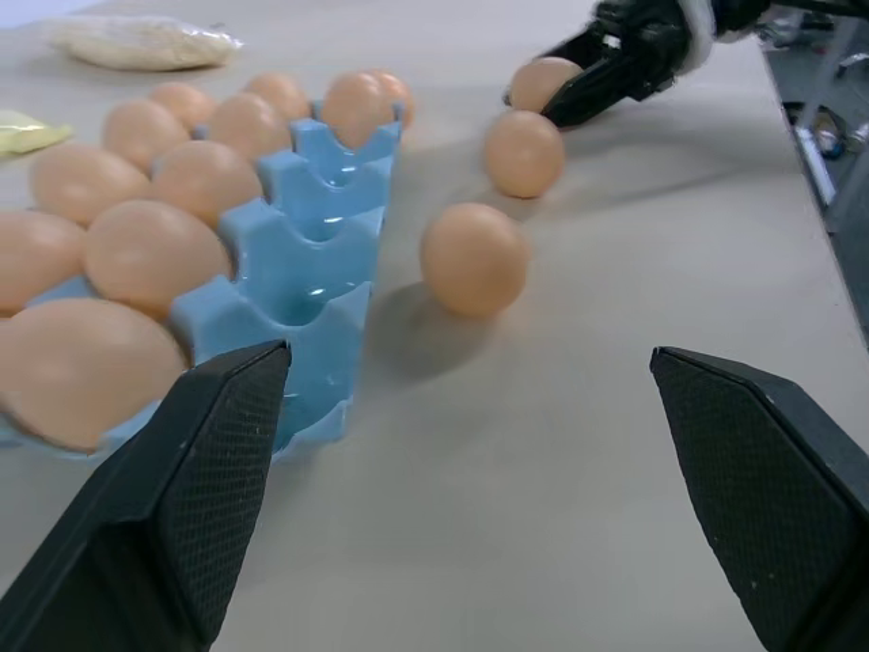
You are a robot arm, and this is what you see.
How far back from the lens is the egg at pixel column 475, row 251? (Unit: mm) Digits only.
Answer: 200
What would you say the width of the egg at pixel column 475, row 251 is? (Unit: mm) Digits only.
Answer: 43
